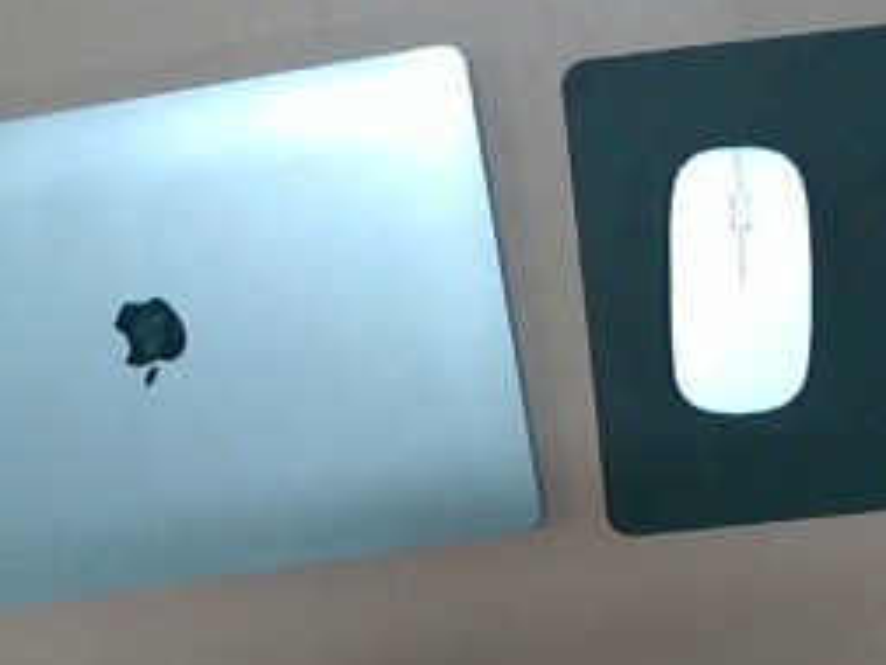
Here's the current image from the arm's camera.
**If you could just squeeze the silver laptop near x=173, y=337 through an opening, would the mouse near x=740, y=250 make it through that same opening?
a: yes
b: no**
a: yes

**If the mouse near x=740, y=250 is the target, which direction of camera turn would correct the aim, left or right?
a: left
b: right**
b: right

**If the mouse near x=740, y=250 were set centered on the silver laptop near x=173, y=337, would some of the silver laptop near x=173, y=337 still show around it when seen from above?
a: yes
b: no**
a: yes

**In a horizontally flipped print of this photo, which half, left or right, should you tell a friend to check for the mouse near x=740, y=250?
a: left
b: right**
a: left

